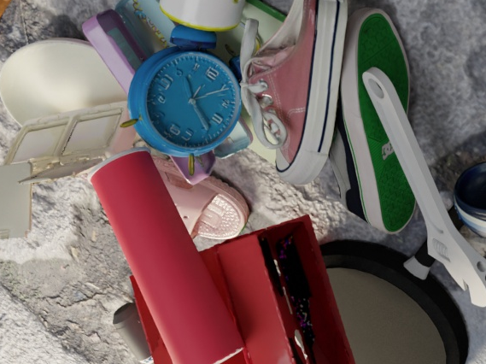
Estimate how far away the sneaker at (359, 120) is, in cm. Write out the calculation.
Edge pixels: (365, 7), (375, 228)
Actual size across the view ≈ 21.7 cm
Size in pixels = sqrt((375 - 365)^2 + (228 - 7)^2) = 221 px
Focal length ≈ 780 px
Distance from the camera = focal length * actual size / size in pixels = 780 * 21.7 / 221 = 76.6 cm
